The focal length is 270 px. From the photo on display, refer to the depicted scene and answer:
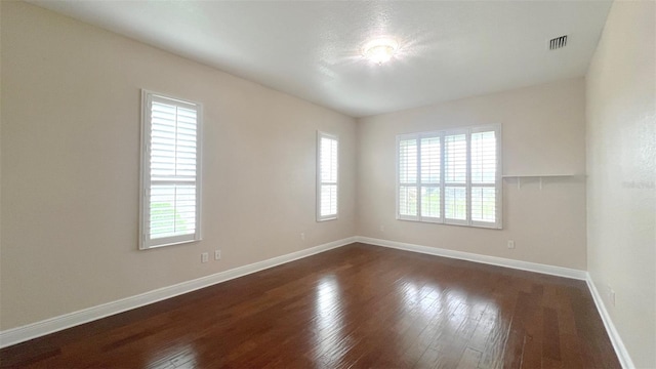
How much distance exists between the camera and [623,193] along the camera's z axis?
6.68 feet

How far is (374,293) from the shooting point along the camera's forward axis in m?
3.29

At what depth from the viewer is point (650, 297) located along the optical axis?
1.51 metres

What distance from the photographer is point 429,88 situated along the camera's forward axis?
14.1 feet

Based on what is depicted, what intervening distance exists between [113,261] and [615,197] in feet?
15.3

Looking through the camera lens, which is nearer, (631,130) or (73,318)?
(631,130)

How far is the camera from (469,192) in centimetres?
472

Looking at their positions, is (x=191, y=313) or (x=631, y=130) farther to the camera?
(x=191, y=313)

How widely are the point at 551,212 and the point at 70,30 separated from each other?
6.19 metres

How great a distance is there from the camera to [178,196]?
322cm

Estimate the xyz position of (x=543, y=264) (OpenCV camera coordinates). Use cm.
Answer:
(324, 121, 408)

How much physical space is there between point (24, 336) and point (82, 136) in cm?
176

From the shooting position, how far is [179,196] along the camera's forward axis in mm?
3236

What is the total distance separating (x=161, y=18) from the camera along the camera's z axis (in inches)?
99.2

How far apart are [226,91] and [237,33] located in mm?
1146

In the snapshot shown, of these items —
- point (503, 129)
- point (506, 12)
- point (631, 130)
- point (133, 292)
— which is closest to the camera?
point (631, 130)

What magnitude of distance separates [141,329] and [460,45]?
4.25 meters

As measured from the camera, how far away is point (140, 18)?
253cm

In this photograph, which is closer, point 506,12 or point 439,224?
point 506,12

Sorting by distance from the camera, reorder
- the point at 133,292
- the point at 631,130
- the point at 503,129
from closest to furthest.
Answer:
the point at 631,130 < the point at 133,292 < the point at 503,129

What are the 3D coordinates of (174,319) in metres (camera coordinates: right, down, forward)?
(-1.50, 1.32, 2.66)

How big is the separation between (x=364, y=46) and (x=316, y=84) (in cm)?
133

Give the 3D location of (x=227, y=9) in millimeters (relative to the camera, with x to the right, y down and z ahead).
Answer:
(-883, -1529, 2377)
